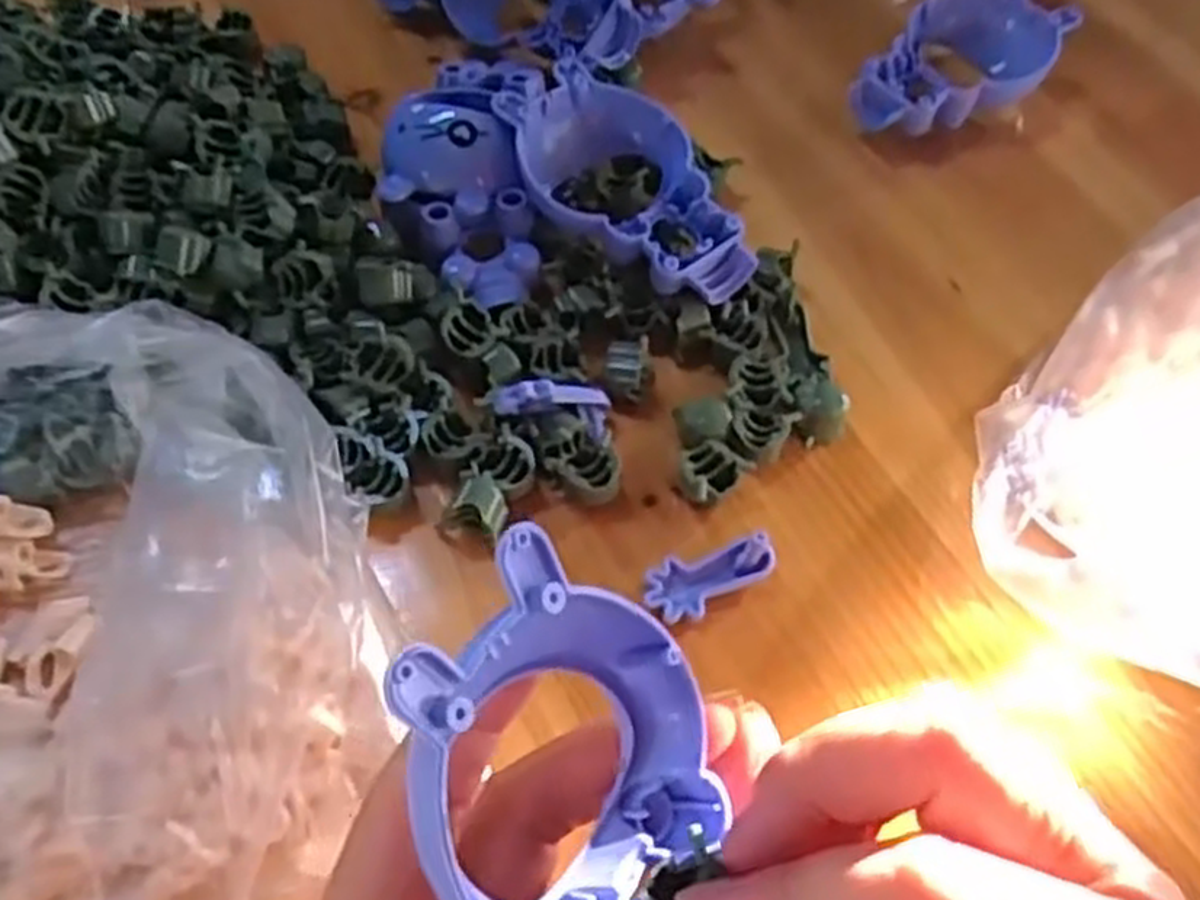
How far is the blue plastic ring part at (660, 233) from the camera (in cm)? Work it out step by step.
Opposite edges: (493, 94), (757, 264)
True span ~ 10.9 cm
Apparent span = sqrt((757 - 493)**2 + (264 - 94)**2) = 314 px
Focal length ~ 1070 px
Depth = focal length * true span / apparent span = 1070 * 10.9 / 314 = 37.1 cm
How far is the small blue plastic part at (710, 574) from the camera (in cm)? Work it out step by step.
Opposite edges: (642, 601), (775, 561)
True span ~ 4.0 cm
Apparent span = sqrt((775 - 642)**2 + (601 - 561)**2) = 139 px
Depth = focal length * true span / apparent span = 1070 * 4.0 / 139 = 30.8 cm
